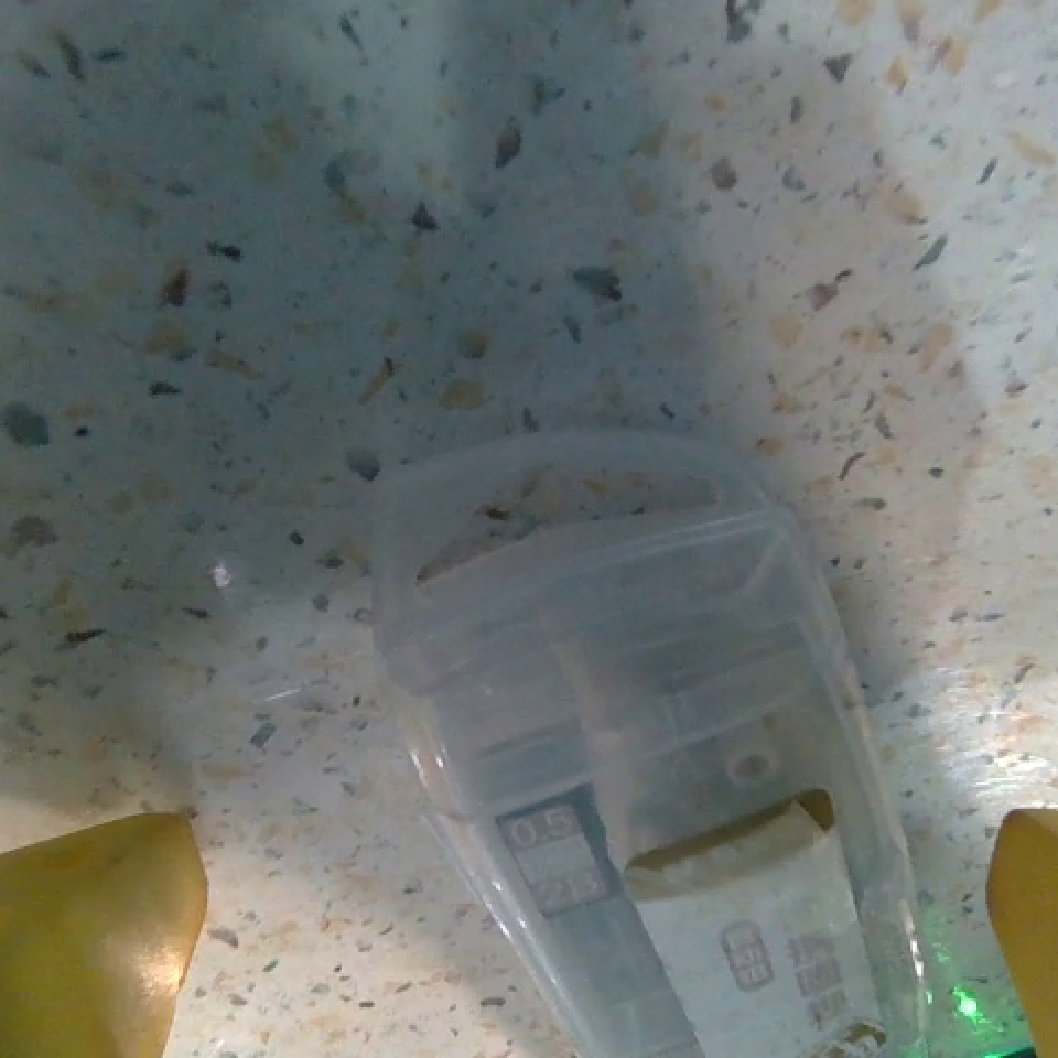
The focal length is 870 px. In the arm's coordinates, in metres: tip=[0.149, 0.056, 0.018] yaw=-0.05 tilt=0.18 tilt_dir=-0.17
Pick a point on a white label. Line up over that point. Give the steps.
White label: pixel (757, 951)
Where the gripper would land: (595, 858)
Offset right in the picture ≈ 0.017 m
Offset up in the picture ≈ -0.011 m
Picture right, in the arm's axes = (cos(yaw), sin(yaw)) = (cos(-0.05), sin(-0.05)) = (0.999, -0.050)
Picture up, in the arm's axes = (-sin(yaw), cos(yaw)) = (0.050, 0.999)
Move = offset right × picture right + offset up × picture up = 0.017 × (0.999, -0.050) + (-0.011) × (0.050, 0.999) = (0.016, -0.012) m
New position = tip + move = (0.149, 0.056) + (0.016, -0.012) = (0.165, 0.044) m
Length of the move = √(0.016² + (-0.012)²) = 0.02000 m
Lined up before the move (within 0.02 m)? 0.02000 ≥ 0.02, so no
